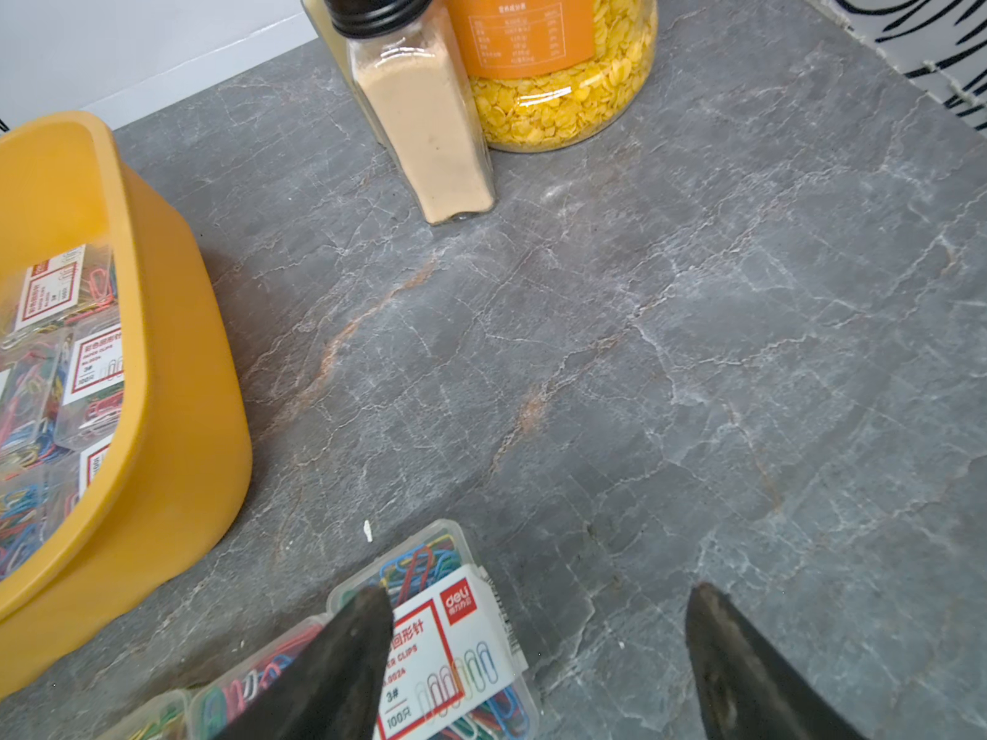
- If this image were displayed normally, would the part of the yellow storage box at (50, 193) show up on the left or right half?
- Left.
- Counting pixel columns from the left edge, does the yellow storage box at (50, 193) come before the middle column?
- Yes.
